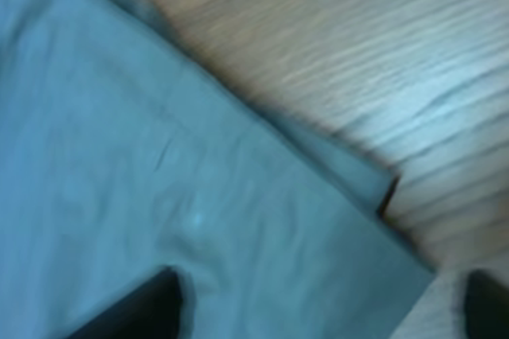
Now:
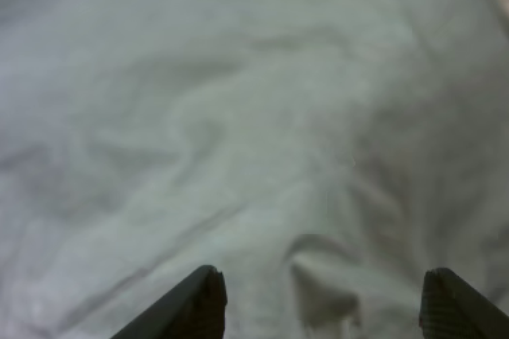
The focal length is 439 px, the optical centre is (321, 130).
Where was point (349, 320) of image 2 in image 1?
out of view
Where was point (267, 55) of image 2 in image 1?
hidden
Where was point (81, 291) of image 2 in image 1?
out of view
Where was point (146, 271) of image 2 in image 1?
out of view
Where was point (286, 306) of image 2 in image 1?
out of view
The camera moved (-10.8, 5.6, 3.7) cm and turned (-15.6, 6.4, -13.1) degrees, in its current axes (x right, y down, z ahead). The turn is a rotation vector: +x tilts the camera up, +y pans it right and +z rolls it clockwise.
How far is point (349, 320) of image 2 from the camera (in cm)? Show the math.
Match in image 1: out of view, so can't triangulate
Depth ~ 23.5 cm
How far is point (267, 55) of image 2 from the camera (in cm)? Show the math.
Match in image 1: hidden, so can't triangulate
Depth ~ 22.2 cm
